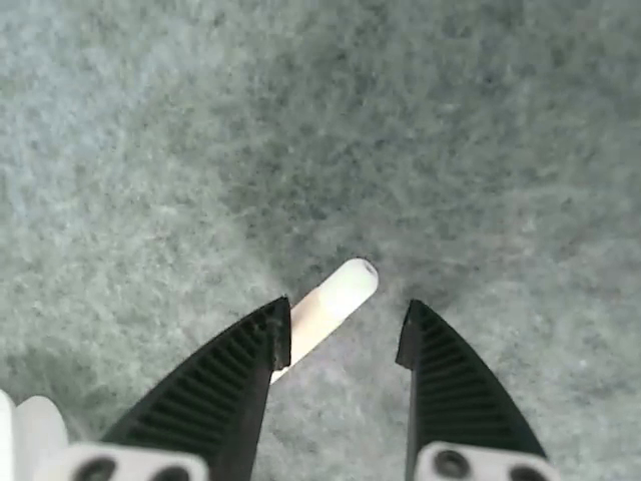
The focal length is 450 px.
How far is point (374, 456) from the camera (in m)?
0.139
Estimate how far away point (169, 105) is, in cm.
12.7
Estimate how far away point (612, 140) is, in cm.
10.4
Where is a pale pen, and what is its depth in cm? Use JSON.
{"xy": [327, 306], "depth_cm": 12.3}
